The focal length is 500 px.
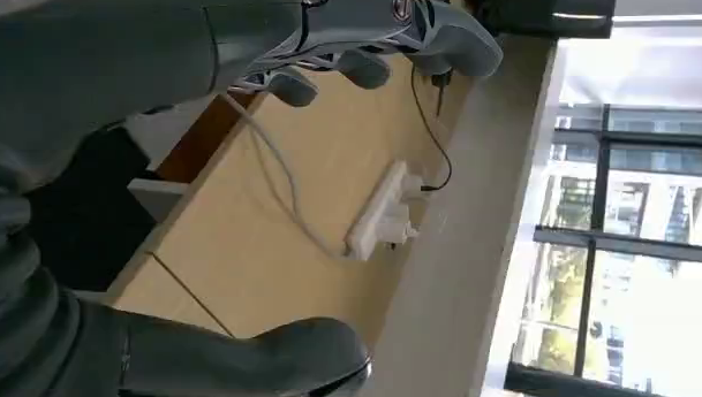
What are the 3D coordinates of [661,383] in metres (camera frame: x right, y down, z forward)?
(2.275, 1.362, 3.507)

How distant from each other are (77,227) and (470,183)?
2.943 feet

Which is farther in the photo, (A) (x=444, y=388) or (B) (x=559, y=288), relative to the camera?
(B) (x=559, y=288)

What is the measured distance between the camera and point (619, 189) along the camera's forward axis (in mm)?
4469

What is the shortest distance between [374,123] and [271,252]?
31.3cm

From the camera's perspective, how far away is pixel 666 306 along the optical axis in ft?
12.39

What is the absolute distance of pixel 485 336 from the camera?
2.315 feet

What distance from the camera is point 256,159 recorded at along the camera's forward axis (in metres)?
0.56

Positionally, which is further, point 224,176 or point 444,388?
point 444,388

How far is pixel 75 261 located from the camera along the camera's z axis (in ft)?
3.77

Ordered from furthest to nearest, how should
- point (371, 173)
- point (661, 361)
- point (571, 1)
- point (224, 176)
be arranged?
1. point (661, 361)
2. point (571, 1)
3. point (371, 173)
4. point (224, 176)

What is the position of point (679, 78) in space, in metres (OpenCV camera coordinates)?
(2.925, -1.069, 4.202)

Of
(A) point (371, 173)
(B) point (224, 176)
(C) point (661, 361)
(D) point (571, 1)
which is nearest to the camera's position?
(B) point (224, 176)

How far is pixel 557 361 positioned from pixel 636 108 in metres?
2.68

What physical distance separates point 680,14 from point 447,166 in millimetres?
4170

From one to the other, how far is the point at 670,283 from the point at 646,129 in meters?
1.62

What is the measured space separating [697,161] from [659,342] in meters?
1.80

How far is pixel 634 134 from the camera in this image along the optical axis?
4.63 meters

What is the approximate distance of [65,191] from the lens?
3.661 ft

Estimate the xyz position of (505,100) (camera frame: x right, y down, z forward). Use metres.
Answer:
(0.390, -0.248, 1.223)

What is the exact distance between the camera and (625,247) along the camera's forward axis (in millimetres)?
4113

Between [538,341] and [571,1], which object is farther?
[538,341]

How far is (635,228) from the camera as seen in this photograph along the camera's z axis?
4215mm
